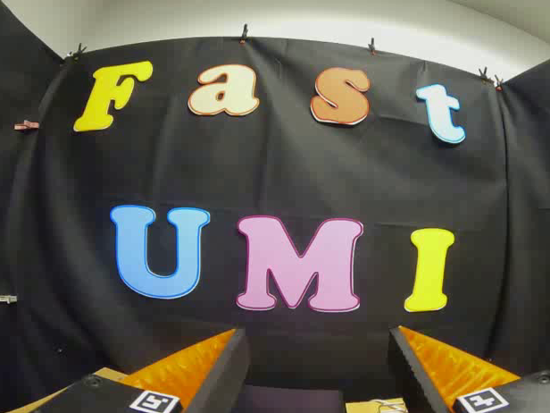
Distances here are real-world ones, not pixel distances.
Report the point-to-point distance between the spot at (323, 360) and the spot at (142, 29). Reply in plain English.
Answer: The distance is about 188.1cm.
Compute the depth difference, the spot at (142, 29) minus the spot at (323, 310). Reply in plain English.
Answer: Depth difference is 39.3cm.
Is the spot at (405, 139) more distant from the camera than 41cm?
Answer: Yes.
camera-to-spot at (396, 75) minus camera-to-spot at (323, 360)? Reply in plain English.
Answer: About 19.4cm further away.
What's the depth of the spot at (236, 129) in this frame? Reply in plain English.
Answer: The spot at (236, 129) sits about 89.2cm away.
What's the distance to the spot at (379, 284) from the camera position? Reply in plain English.
Answer: I'd estimate 78.6cm.
How far apart are the spot at (379, 284) and the spot at (236, 129) in real space, point to point? Reply in plain English.
Answer: Close to 69.8cm.
